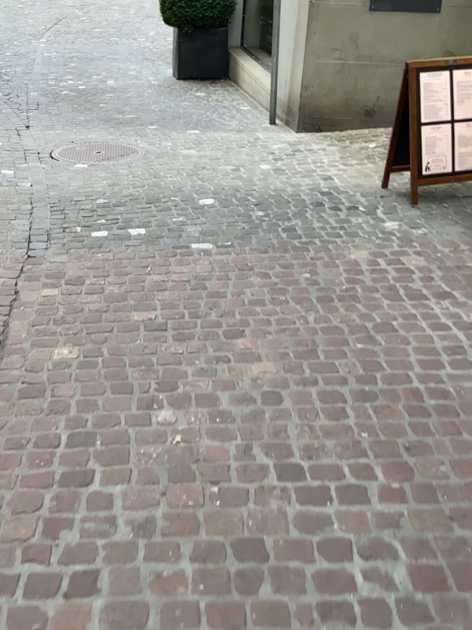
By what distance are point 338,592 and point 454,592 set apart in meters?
0.28

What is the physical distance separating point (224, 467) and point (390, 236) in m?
2.29

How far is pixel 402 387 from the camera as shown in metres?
2.92

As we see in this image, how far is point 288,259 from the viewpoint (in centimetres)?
407

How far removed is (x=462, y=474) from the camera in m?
2.45

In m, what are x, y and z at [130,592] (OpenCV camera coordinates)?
(-0.26, 0.67, 2.00)

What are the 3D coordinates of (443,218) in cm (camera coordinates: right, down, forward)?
(121, -57, 472)

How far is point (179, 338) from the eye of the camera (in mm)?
3267

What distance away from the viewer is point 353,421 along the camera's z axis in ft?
8.90

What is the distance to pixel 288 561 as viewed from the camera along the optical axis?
83.4 inches

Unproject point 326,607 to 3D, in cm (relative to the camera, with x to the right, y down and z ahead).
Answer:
(21, 69, 199)

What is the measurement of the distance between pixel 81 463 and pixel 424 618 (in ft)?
3.52

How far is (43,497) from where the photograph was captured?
7.61 ft

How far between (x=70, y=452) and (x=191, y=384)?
565mm

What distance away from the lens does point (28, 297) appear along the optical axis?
11.8 ft

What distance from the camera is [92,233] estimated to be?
441cm
